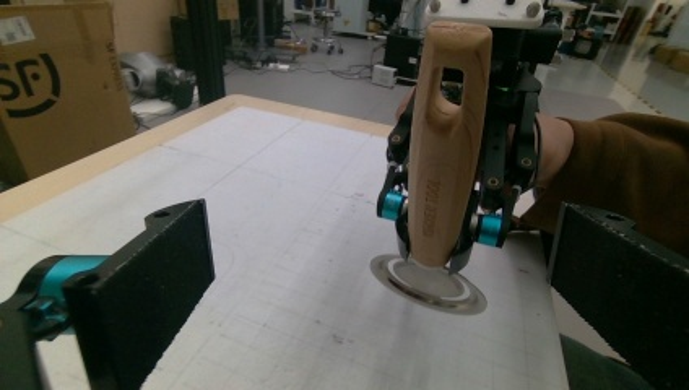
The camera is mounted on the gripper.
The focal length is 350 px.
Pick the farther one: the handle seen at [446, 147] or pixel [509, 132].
pixel [509, 132]
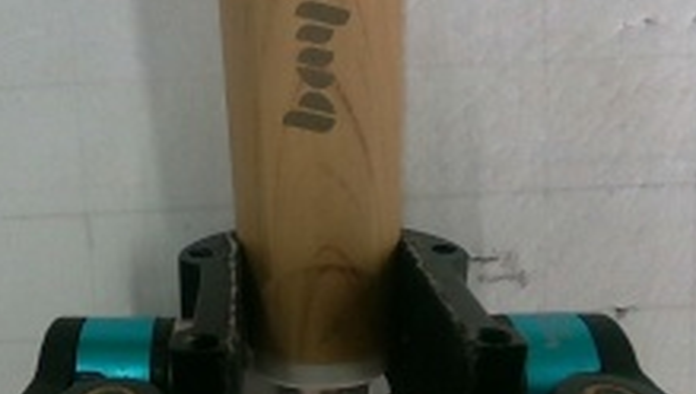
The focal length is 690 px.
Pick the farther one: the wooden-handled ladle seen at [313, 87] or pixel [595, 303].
pixel [595, 303]
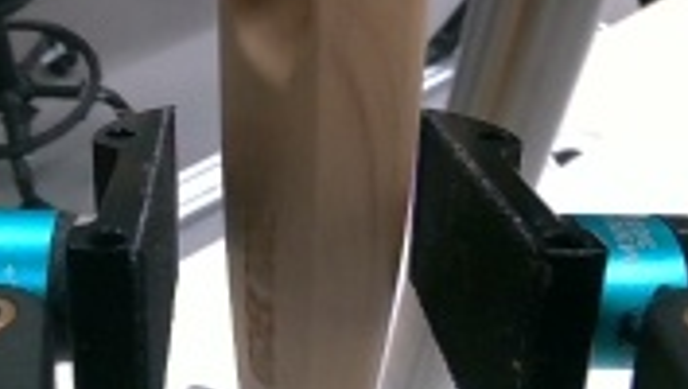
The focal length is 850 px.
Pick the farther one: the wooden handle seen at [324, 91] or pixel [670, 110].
pixel [670, 110]
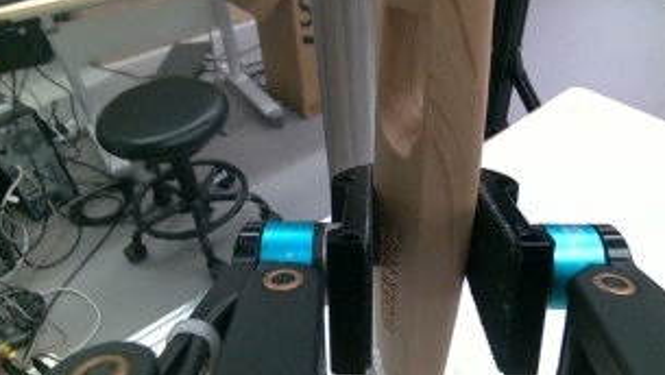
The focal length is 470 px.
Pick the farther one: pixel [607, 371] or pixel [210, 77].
pixel [210, 77]
